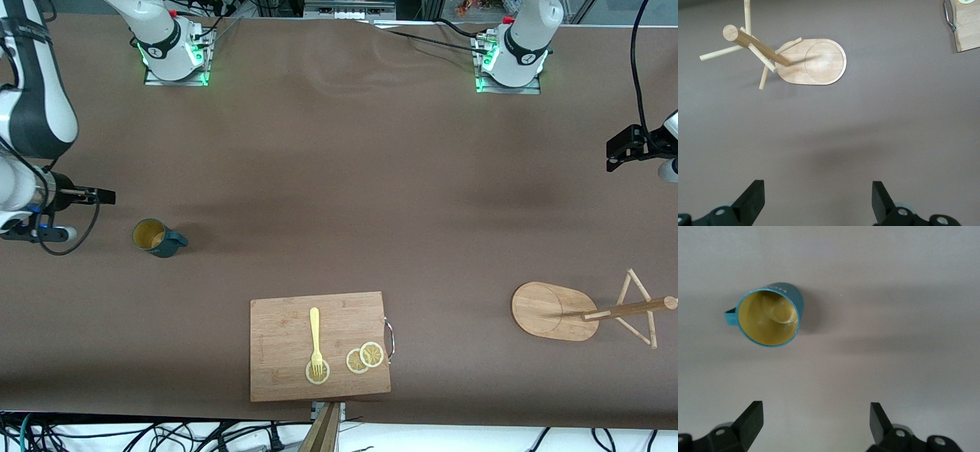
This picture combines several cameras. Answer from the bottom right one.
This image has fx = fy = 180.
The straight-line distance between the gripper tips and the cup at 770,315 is 22.3 centimetres.
